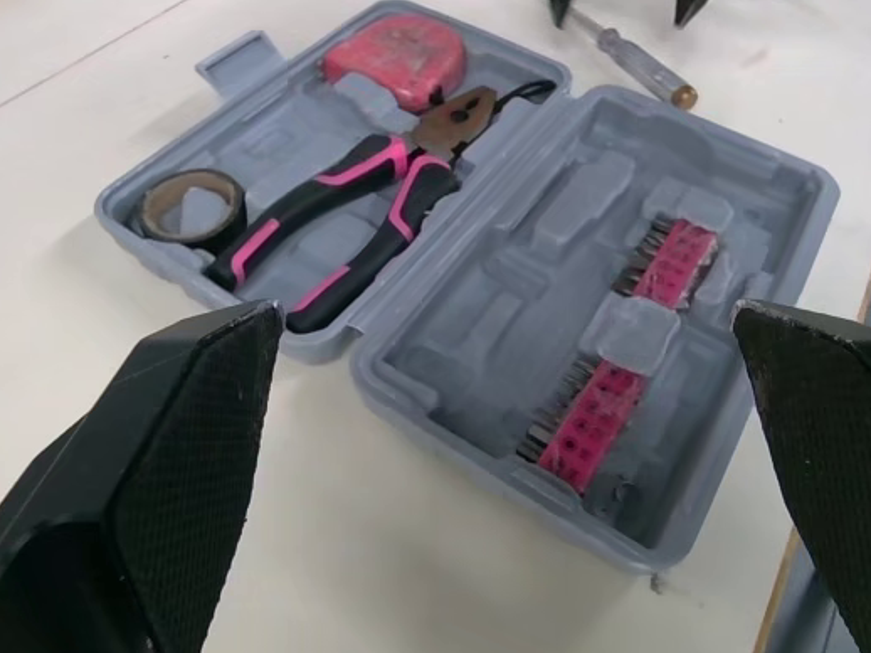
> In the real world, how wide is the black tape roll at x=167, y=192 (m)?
0.044 meters.
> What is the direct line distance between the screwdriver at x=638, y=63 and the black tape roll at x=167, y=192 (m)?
0.244 meters.
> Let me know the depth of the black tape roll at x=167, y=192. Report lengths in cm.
27.5 centimeters.
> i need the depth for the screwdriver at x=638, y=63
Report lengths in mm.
353 millimeters.
